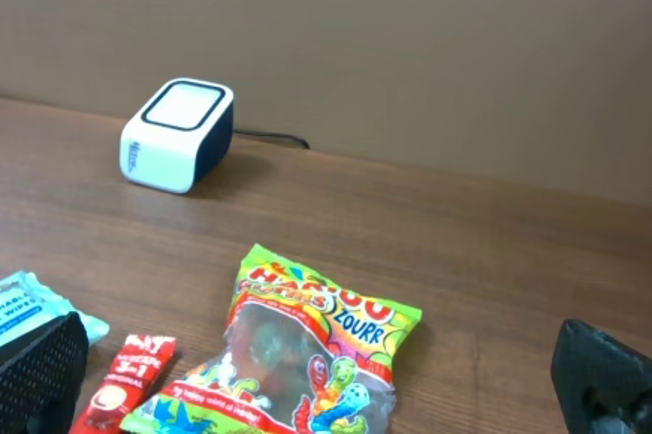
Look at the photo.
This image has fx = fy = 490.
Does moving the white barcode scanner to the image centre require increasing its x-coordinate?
Yes.
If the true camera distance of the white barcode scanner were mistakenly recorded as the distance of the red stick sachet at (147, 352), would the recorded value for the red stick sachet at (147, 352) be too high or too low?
Too high.
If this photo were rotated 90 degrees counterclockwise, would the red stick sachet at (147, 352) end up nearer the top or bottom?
Bottom.
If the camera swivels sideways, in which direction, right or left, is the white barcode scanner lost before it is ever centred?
Right.
